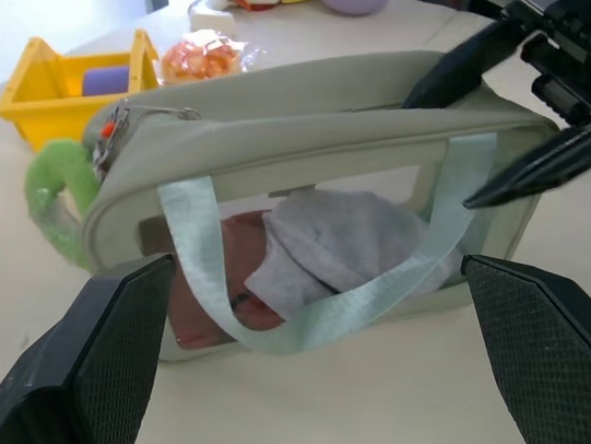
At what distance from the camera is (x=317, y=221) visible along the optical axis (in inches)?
10.96

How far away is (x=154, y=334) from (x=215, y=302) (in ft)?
0.367

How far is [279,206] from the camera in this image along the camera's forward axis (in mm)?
285

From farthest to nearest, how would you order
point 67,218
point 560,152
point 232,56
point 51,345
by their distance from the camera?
point 232,56 > point 67,218 > point 560,152 > point 51,345

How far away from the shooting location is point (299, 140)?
18.2cm

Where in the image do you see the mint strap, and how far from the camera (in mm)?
[317, 324], 232 mm

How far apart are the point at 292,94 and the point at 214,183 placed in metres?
0.077

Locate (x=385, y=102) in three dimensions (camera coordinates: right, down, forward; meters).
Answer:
(0.048, -0.065, 0.237)

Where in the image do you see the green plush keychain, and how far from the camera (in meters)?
(54, 188), 0.231 meters

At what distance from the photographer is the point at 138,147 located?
195 millimetres

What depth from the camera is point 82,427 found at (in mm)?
59

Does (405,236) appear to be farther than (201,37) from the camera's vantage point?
No

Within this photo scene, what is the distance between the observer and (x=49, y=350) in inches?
2.37

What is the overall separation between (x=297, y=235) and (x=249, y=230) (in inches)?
1.38

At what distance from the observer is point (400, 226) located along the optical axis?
28.0 cm

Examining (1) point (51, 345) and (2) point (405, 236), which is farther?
(2) point (405, 236)

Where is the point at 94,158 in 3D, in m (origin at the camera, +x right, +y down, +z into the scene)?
(-0.100, -0.032, 0.212)

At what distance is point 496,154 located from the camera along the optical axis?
0.210m

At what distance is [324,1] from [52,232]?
607 millimetres
